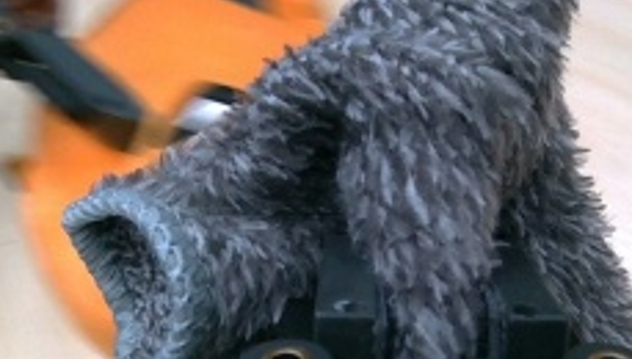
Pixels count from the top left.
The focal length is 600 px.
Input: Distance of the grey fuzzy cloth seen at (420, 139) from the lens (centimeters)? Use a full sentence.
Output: The grey fuzzy cloth seen at (420, 139) appears at a camera distance of 8.2 cm.
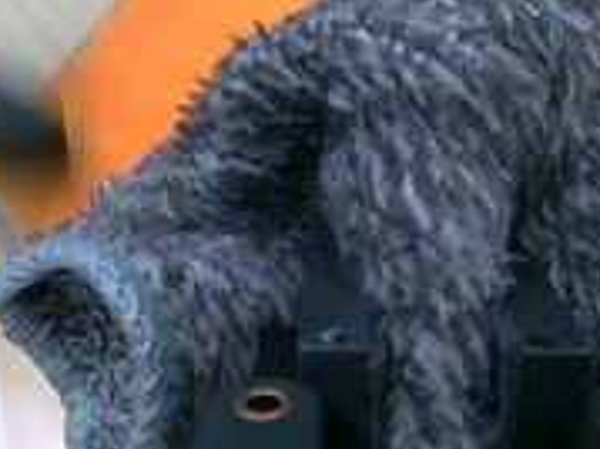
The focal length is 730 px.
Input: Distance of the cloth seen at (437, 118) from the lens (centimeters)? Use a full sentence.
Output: The cloth seen at (437, 118) appears at a camera distance of 8.0 cm.
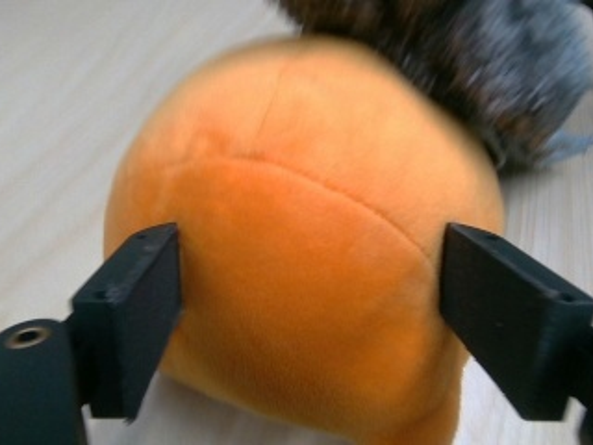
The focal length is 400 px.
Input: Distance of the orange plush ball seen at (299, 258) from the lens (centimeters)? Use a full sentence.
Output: The orange plush ball seen at (299, 258) appears at a camera distance of 8.5 cm.
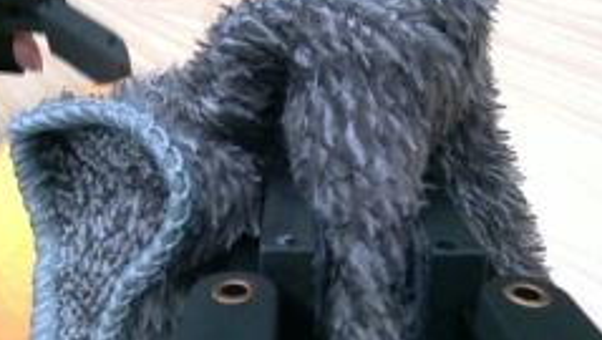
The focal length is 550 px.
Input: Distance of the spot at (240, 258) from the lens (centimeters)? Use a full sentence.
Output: The spot at (240, 258) appears at a camera distance of 8.6 cm.
